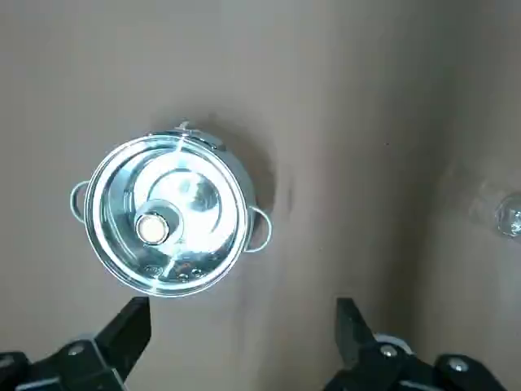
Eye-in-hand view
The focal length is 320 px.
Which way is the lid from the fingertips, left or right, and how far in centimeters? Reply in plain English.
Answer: 12.5 cm to the left.
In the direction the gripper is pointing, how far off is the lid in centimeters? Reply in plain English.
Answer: Roughly 27.3 cm.
